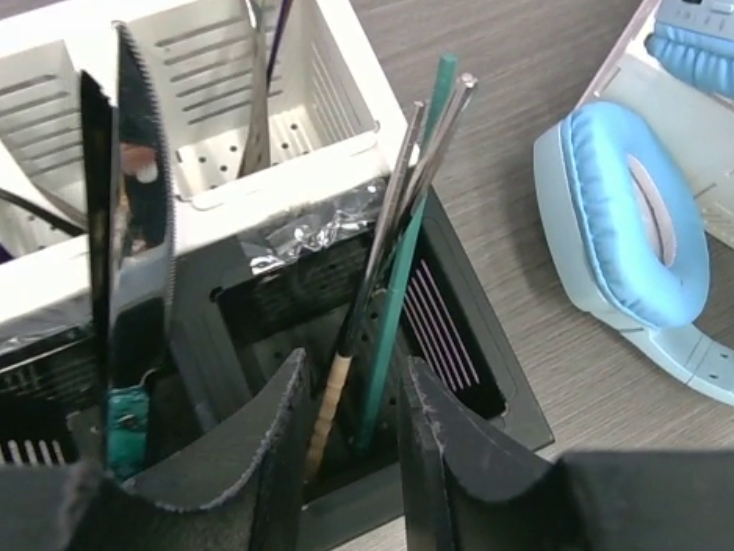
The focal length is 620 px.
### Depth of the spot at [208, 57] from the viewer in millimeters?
266

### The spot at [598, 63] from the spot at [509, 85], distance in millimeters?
62

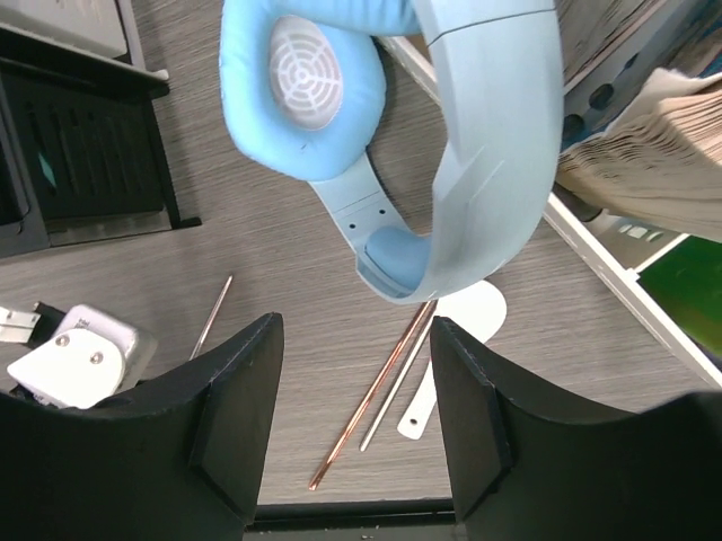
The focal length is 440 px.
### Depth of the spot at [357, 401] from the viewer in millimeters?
339

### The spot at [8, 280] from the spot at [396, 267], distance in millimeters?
379

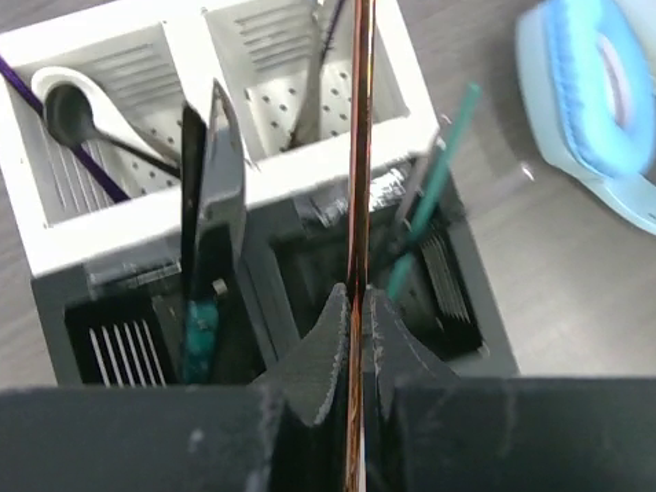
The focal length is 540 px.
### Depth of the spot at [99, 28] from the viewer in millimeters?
244

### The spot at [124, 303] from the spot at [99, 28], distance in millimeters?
133

